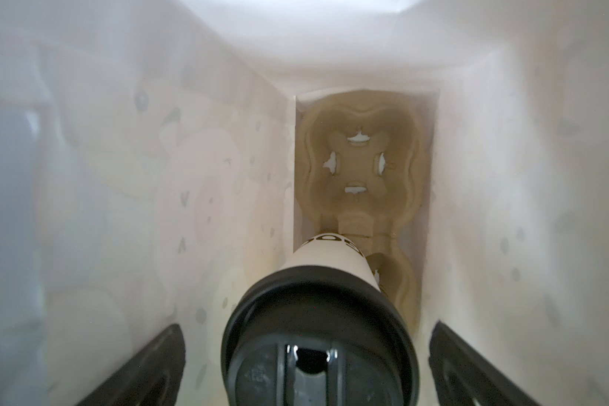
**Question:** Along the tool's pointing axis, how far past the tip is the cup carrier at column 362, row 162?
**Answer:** 13.4 cm

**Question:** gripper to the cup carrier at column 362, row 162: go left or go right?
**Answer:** Right

